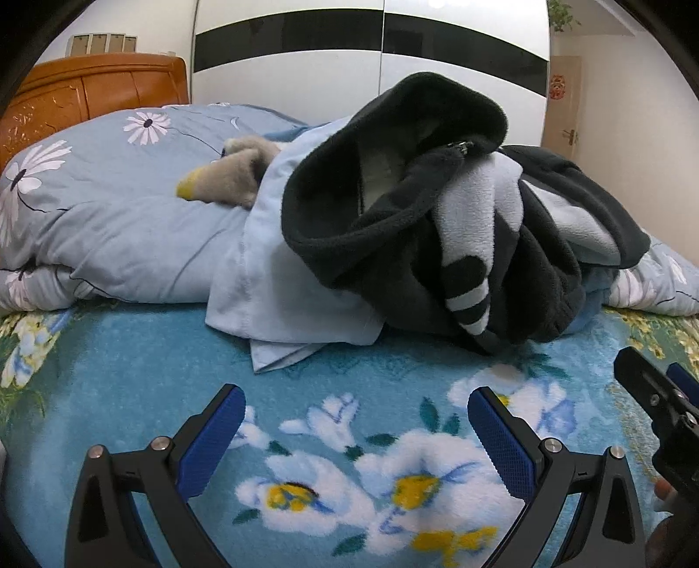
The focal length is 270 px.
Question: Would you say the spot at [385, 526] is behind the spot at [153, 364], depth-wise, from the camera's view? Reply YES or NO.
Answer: NO

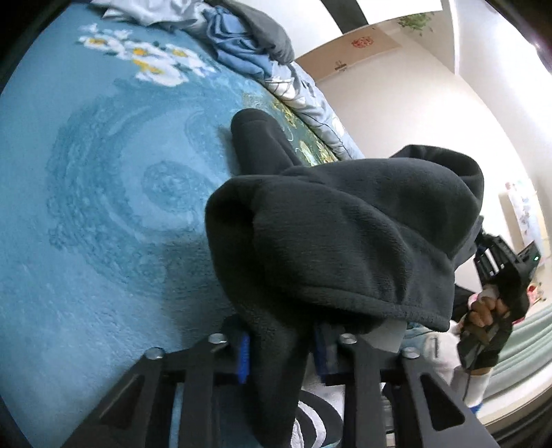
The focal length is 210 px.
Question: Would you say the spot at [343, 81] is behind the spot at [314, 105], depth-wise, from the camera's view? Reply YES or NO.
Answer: YES

